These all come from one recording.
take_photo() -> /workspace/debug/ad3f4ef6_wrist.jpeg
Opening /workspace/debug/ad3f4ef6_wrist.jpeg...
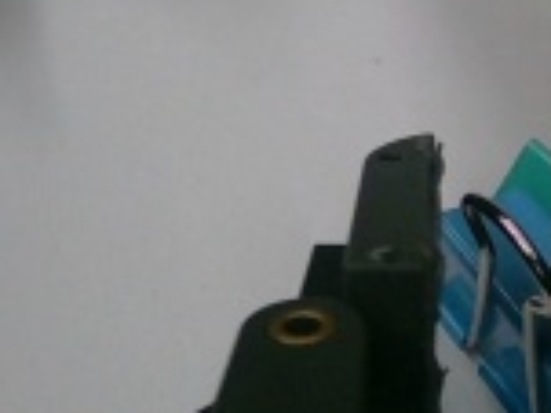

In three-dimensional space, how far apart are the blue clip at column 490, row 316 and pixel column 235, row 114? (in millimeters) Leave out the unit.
87
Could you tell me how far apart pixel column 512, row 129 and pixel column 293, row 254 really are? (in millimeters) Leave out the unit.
52
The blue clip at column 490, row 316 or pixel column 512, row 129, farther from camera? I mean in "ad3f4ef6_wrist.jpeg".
pixel column 512, row 129
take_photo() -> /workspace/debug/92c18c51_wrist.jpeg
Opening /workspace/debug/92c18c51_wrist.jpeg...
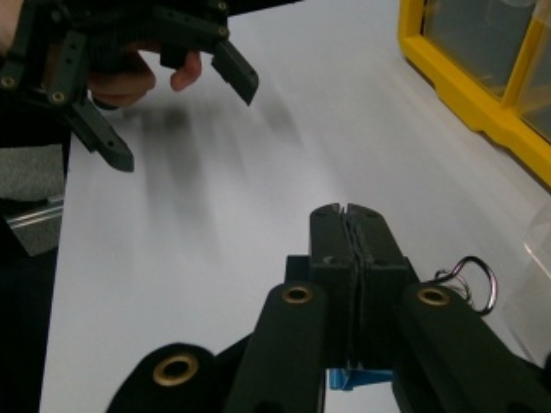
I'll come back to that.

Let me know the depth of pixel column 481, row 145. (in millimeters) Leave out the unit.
266
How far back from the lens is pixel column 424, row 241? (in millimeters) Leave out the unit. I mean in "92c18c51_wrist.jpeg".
223
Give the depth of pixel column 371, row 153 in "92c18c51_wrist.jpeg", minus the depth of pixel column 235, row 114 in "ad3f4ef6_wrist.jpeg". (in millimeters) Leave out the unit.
98
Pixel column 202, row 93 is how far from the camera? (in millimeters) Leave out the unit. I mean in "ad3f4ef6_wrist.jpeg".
183
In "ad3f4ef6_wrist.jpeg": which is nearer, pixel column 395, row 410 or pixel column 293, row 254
pixel column 395, row 410
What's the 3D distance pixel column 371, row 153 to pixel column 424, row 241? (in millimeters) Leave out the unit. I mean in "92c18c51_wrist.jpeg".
83
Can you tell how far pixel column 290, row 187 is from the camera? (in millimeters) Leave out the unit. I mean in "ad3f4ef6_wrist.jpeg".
165
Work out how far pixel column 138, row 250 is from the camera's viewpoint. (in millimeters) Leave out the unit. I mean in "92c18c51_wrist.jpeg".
252
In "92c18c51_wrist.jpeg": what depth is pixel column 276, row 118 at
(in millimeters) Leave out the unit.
319
